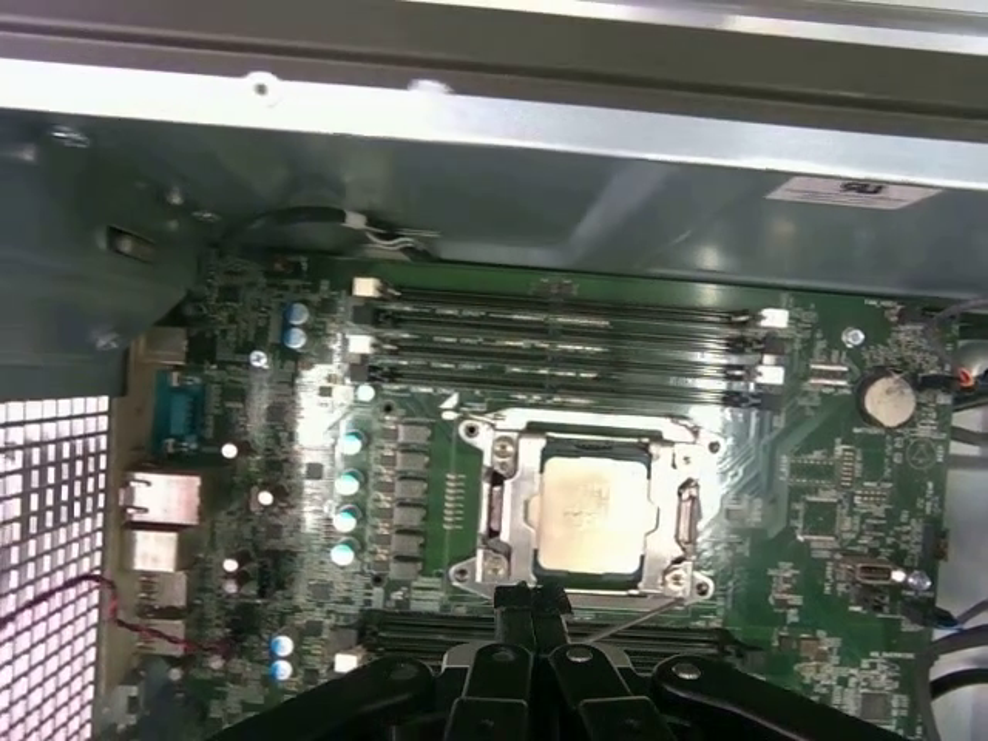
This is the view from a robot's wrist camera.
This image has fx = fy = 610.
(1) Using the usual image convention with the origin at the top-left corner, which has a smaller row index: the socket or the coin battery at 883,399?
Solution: the coin battery
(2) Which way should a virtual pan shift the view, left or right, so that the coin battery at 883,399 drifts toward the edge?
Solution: left
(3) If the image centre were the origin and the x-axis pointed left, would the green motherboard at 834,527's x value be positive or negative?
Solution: negative
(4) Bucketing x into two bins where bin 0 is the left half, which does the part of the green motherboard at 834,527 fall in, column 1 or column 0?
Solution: column 1
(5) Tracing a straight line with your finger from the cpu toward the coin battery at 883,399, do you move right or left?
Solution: right
